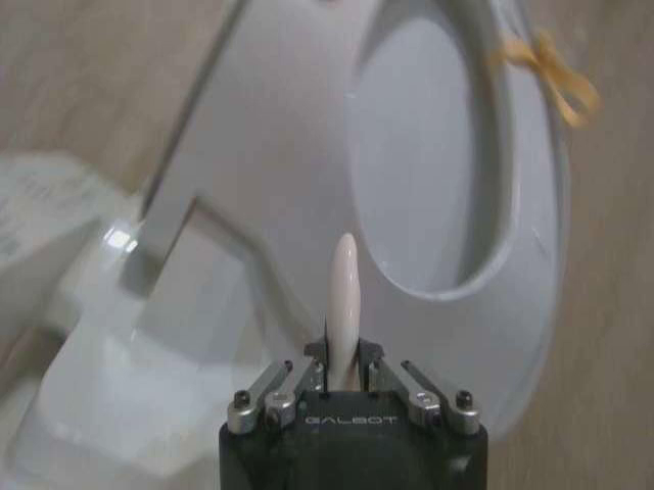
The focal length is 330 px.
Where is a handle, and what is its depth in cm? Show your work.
Pixel: (345, 291)
Endpoints: (327, 311), (360, 311)
Apparent size = 360 - 327 = 33 px
Actual size ≈ 1.9 cm
Depth = focal length × actual size / apparent size = 330 × 1.9 / 33 = 19.0 cm
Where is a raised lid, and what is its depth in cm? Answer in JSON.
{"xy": [536, 235], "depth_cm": 35.8}
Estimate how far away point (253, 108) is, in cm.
24.1
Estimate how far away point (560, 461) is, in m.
0.547
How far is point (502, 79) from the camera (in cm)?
39.2
